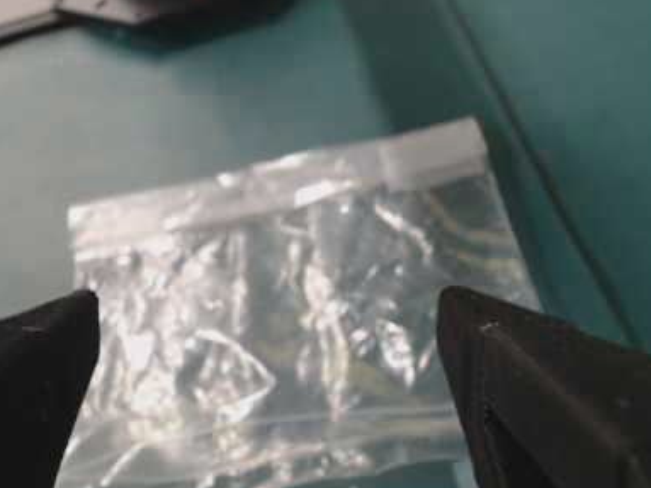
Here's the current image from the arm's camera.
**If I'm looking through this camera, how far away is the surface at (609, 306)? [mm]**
493

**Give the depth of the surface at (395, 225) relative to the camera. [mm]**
549

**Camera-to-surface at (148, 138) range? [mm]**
650

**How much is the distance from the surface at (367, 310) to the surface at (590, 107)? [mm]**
176

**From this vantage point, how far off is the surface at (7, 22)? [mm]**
772

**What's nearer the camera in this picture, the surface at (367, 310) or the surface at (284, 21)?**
surface at (367, 310)

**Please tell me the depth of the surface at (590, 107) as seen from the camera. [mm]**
591

